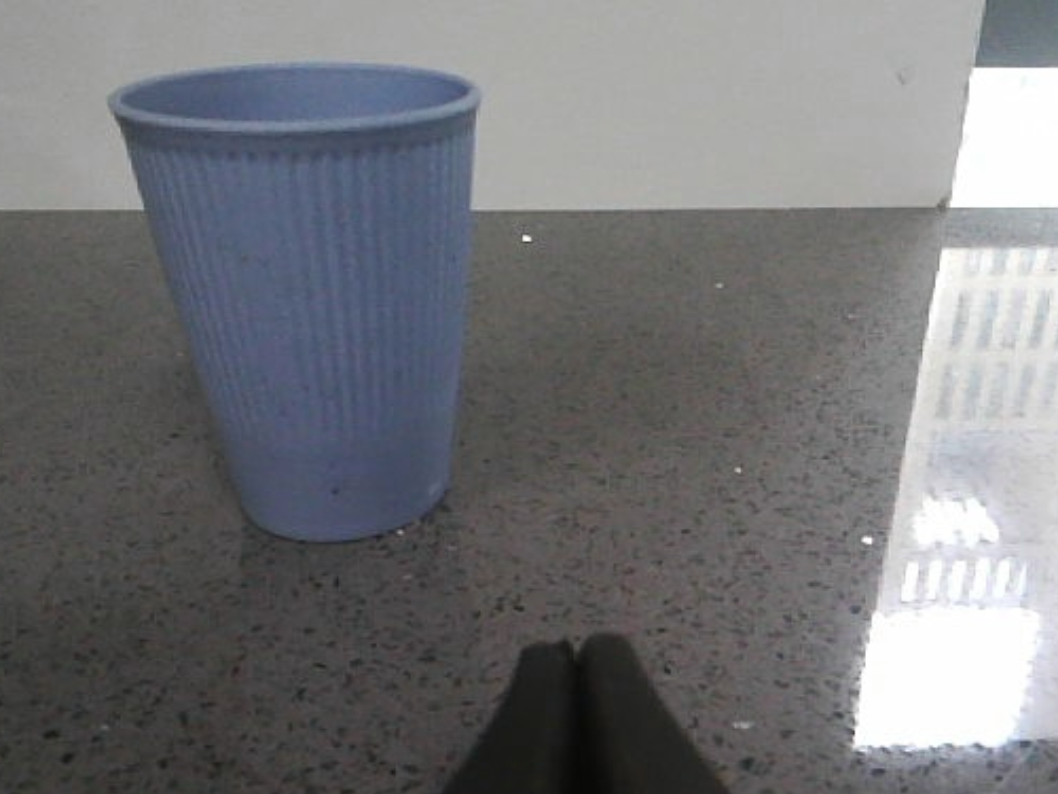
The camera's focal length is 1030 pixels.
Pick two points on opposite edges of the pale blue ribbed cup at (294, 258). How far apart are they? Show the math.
Real size ≈ 12.3 cm
Endpoints: (294, 64), (294, 538)
Size in pixels = 538 - 64 = 474 px
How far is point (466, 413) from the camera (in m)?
0.34
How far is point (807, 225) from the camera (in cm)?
51.8
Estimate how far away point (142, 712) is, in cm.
21.2
